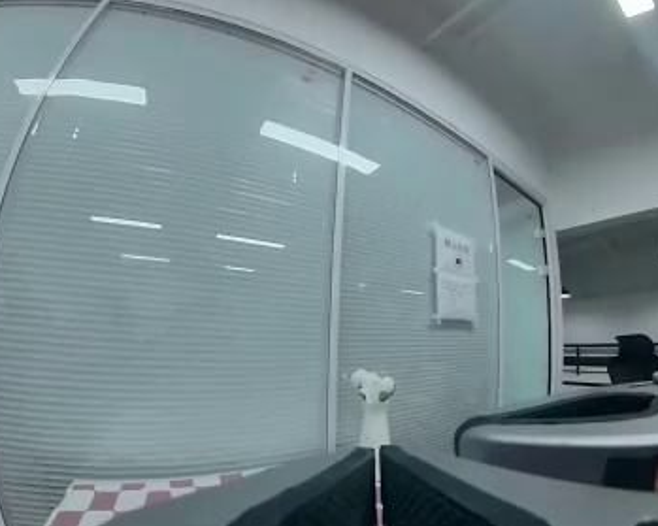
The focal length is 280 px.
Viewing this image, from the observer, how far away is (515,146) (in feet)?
6.432

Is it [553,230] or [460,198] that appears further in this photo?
[553,230]

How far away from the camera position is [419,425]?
3.458 ft

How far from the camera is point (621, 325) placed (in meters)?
2.437

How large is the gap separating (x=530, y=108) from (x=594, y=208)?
1.177m

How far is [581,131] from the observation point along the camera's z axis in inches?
80.89

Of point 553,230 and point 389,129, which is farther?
point 553,230

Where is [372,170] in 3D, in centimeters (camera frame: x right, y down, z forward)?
(18.0, -40.2, 120.1)

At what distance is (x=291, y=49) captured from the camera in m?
1.139

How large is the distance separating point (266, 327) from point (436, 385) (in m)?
0.810

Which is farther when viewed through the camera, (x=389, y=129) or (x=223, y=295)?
(x=389, y=129)

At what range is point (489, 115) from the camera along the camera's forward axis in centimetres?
184.2

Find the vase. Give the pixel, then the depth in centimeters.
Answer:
[372, 415], 71.1 centimeters

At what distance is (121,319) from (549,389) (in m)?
2.632

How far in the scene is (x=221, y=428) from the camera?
73.8 centimetres

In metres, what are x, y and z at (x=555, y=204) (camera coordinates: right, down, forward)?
(2.063, -0.609, 2.148)

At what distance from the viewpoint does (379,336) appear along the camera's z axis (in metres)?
1.053

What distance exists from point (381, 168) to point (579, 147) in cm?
239.0
